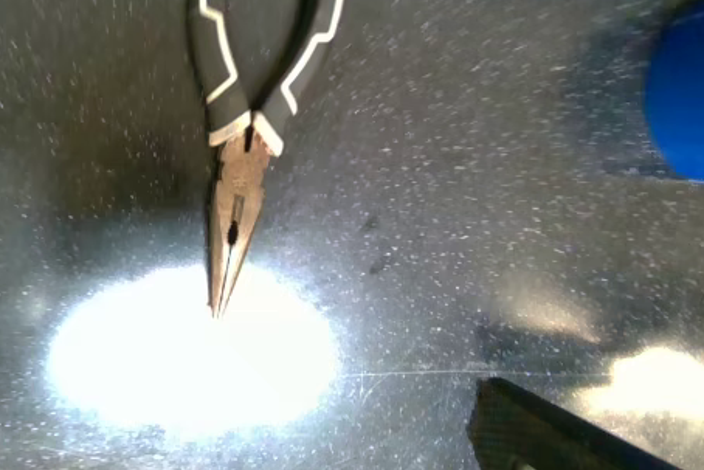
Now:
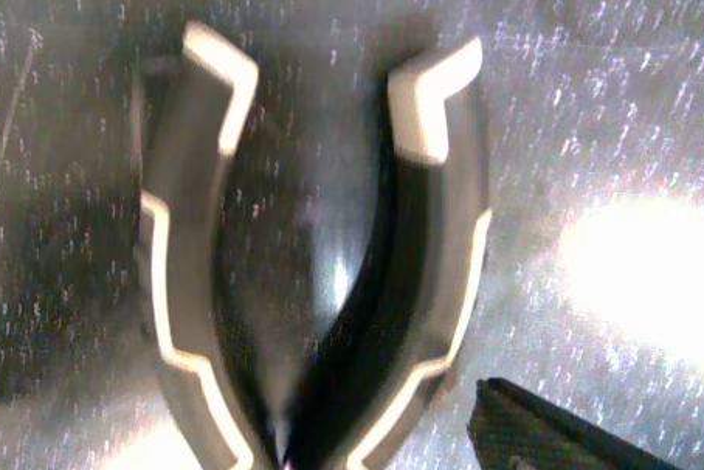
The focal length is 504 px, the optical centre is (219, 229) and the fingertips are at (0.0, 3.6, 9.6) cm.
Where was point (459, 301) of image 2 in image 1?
[333, 4]
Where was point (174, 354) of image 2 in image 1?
[206, 9]
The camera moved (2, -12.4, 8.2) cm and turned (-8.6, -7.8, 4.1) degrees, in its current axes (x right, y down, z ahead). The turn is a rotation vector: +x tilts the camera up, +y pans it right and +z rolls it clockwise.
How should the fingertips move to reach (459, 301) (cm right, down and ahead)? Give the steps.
In image 1: (333, 4)
Lens distortion: small
Without the rotation = (333, 4) rotated by (8.6, 7.8, -4.1) degrees = (400, -118)
Parallax in y = -118 - 301 = -419 px
Pixels from centre = -118 - 229 = -347 px
Depth = (focal length · move down - pixels from centre · move ahead) / parallax = (504 · (-12.4) - (-347) · 8.2) / (-419) = (-6249.6 - (-2845.4)) / (-419) = -3404.2 / (-419) = 8.1 cm
Right of the camera = (x - centre x) · depth / focal length = (459 - 219) · 8.1 / 504 = 3.9 cm
Down from the camera = (y - centre y) · depth / focal length = (301 - 229) · 8.1 / 504 = 1.2 cm
From the fingertips = (right, down, depth) - fingertips = (3.9, 1.2, 8.1) - (0.0, 3.6, 9.6) = (3.9, -2.4, -1.5) cm
Between the fingers? no
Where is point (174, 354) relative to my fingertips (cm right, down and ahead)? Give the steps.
In image 1: (206, 9)
Lens distortion: small
Without the rotation = (206, 9) rotated by (8.6, 7.8, -4.1) degrees = (257, -90)
Parallax in y = -90 - 354 = -444 px
Pixels from centre = -90 - 229 = -319 px
Depth = (focal length · move down - pixels from centre · move ahead) / parallax = (504 · (-12.4) - (-319) · 8.2) / (-444) = (-6249.6 - (-2615.8)) / (-444) = -3633.8 / (-444) = 8.2 cm
Right of the camera = (x - centre x) · depth / focal length = (174 - 219) · 8.2 / 504 = -0.7 cm
Down from the camera = (y - centre y) · depth / focal length = (354 - 229) · 8.2 / 504 = 2.0 cm
From the fingertips = (right, down, depth) - fingertips = (-0.7, 2.0, 8.2) - (0.0, 3.6, 9.6) = (-0.7, -1.6, -1.4) cm
Between the fingers? no
